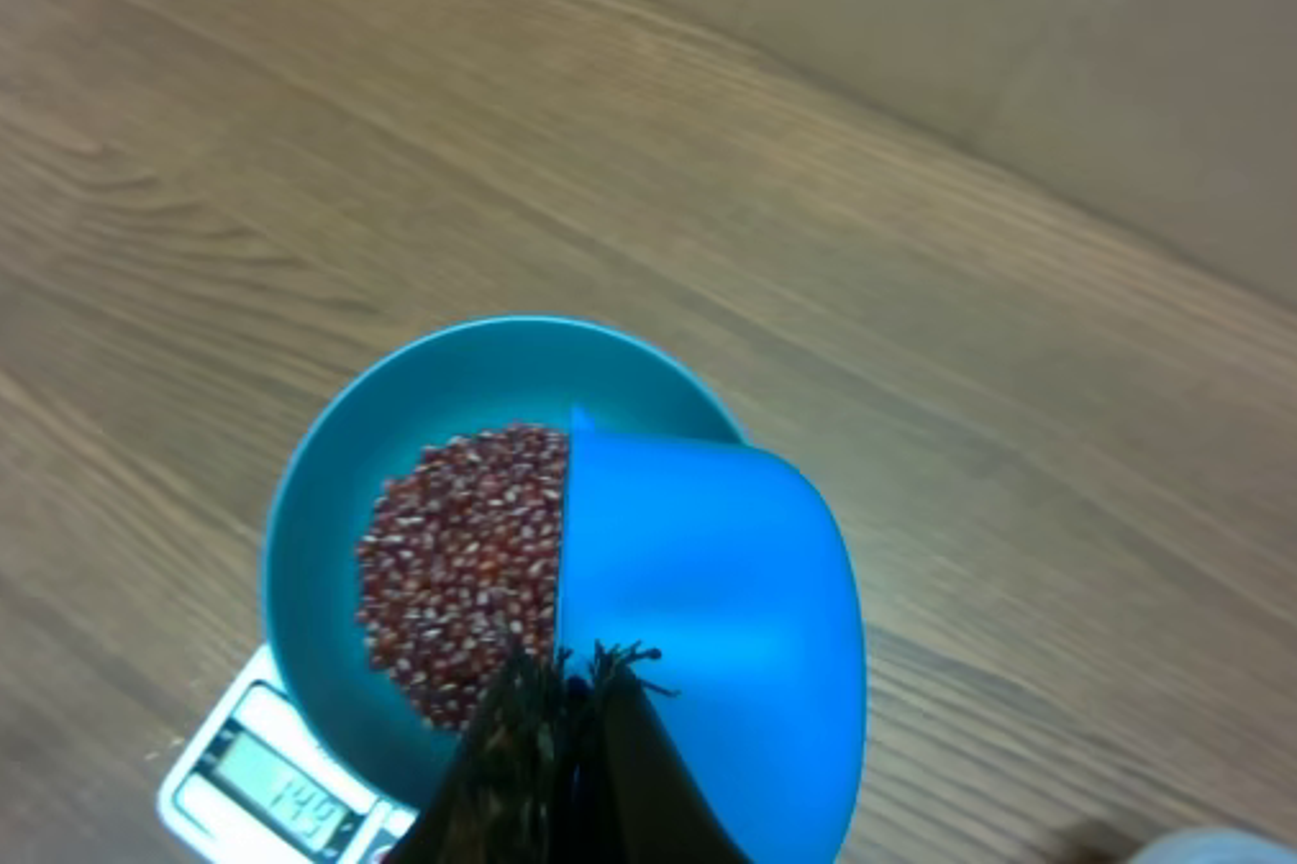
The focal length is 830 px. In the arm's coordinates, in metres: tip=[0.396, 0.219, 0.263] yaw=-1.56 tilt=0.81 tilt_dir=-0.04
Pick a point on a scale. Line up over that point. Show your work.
Scale: at (262, 801)
Where the gripper would land: (554, 720)
Gap right in the picture ≈ -0.110 m
Gap up in the picture ≈ -0.030 m
Picture right, in the arm's axes = (cos(yaw), sin(yaw)) = (cos(-1.56), sin(-1.56)) = (0.011, -1.000)
Picture up, in the arm's axes = (-sin(yaw), cos(yaw)) = (1.000, 0.011)
Move = gap right × picture right + gap up × picture up = -0.110 × (0.011, -1.000) + (-0.030) × (1.000, 0.011) = (-0.031, 0.110) m
New position = tip + move = (0.396, 0.219) + (-0.031, 0.110) = (0.365, 0.329) m
Length of the move = √((-0.031)² + 0.110²) = 0.114 m
Already lined up (within 0.02 m)? 0.114 ≥ 0.02, so no
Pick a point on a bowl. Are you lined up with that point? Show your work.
Bowl: at (506, 367)
Where the gripper would land: (554, 720)
Gap right in the picture ≈ -0.022 m
Gap up in the picture ≈ 0.125 m
Picture right, in the arm's axes = (cos(yaw), sin(yaw)) = (cos(-1.56), sin(-1.56)) = (0.011, -1.000)
Picture up, in the arm's axes = (-sin(yaw), cos(yaw)) = (1.000, 0.011)
Move = gap right × picture right + gap up × picture up = -0.022 × (0.011, -1.000) + 0.125 × (1.000, 0.011) = (0.125, 0.023) m
New position = tip + move = (0.396, 0.219) + (0.125, 0.023) = (0.521, 0.242) m
Length of the move = √(0.125² + 0.023²) = 0.127 m
Lined up (within 0.02 m)? 0.127 ≥ 0.02, so no
